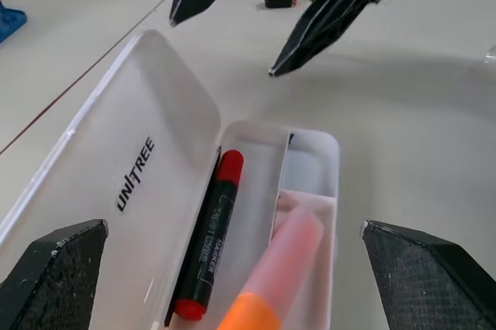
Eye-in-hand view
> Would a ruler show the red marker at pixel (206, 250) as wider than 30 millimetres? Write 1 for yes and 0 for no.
0
